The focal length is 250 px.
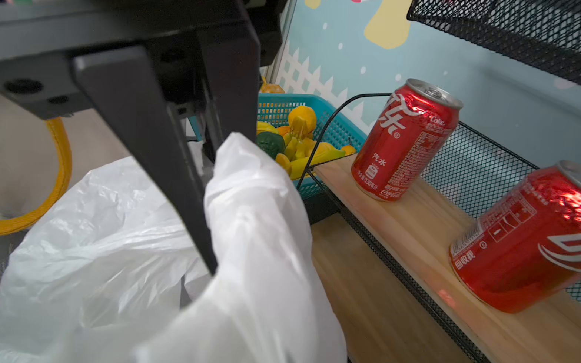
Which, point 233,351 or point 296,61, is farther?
point 296,61

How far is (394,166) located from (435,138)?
0.139ft

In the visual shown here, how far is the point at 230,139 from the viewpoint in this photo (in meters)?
0.079

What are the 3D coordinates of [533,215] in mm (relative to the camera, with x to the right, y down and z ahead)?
(171, 22, 192)

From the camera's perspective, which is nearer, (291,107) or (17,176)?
(17,176)

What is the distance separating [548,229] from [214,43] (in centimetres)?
23.9

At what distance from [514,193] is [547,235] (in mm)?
35

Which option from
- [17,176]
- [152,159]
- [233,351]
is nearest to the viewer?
[233,351]

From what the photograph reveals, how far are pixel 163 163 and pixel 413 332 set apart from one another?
410 mm

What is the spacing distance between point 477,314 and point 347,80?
0.484m

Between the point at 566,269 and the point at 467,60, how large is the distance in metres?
0.315

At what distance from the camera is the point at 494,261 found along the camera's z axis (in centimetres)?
21.7

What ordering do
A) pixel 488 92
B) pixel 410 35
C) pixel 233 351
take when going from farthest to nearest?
pixel 410 35
pixel 488 92
pixel 233 351

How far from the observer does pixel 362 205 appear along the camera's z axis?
281 millimetres

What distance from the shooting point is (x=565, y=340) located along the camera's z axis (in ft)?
0.781

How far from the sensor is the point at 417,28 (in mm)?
443

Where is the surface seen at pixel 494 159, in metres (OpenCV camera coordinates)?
(0.290, -0.031, 0.377)

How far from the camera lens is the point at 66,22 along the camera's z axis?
6.1 cm

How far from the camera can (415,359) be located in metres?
0.348

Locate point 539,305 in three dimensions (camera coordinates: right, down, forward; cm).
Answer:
(23.0, 10.6, 25.8)

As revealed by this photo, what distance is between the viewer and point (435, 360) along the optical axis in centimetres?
35.5

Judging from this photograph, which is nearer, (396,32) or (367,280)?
(367,280)

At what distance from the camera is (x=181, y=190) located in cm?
8.4
